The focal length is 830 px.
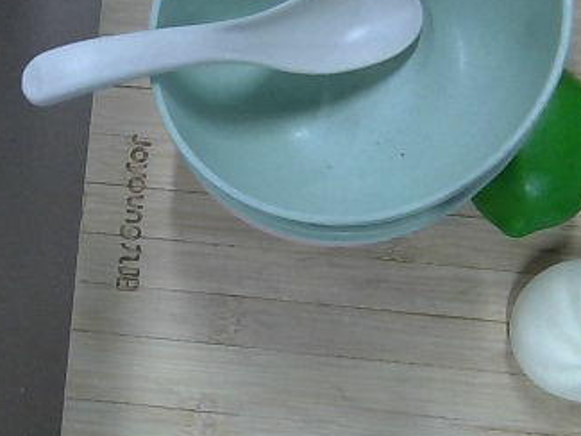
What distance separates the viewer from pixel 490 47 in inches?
11.67

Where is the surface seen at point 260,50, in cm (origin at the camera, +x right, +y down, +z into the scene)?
(-1.1, -5.9, 29.5)

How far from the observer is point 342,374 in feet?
1.203

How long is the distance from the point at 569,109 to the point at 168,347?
0.191 m

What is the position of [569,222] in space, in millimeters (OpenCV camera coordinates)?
(121, 2, 377)

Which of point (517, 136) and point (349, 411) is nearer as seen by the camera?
point (517, 136)

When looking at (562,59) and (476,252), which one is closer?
(562,59)

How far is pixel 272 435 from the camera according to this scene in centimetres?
36.3

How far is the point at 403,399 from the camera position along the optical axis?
0.367 meters

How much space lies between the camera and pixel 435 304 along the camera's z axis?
37.1 cm

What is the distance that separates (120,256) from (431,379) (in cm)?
14.8

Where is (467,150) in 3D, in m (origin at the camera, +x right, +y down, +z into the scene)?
(0.058, -0.022, 0.284)

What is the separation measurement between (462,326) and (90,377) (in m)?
0.166

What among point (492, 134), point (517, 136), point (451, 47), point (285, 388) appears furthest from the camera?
point (285, 388)

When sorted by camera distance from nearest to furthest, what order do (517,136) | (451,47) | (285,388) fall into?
(517,136) → (451,47) → (285,388)

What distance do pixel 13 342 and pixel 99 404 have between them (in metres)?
0.051

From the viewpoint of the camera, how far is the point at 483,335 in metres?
0.371

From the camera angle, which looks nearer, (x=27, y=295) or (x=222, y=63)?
(x=222, y=63)

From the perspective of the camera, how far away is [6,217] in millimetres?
375

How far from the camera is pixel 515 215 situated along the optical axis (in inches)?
13.29

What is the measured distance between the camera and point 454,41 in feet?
1.014

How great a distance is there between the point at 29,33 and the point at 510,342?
0.847 feet

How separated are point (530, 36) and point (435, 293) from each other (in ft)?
0.434
